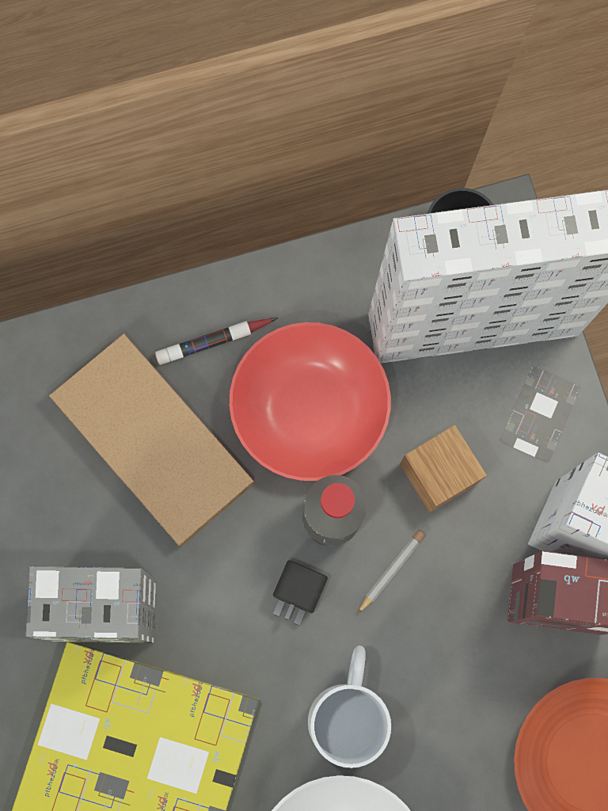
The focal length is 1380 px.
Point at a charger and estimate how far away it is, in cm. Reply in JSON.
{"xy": [298, 590], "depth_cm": 132.4}
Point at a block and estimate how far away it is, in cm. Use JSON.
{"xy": [442, 469], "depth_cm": 132.6}
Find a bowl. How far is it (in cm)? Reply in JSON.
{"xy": [309, 401], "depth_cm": 139.0}
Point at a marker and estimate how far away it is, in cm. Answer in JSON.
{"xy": [210, 340], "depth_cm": 139.0}
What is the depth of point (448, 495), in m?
1.321
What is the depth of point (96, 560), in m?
1.359
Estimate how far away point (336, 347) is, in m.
1.385
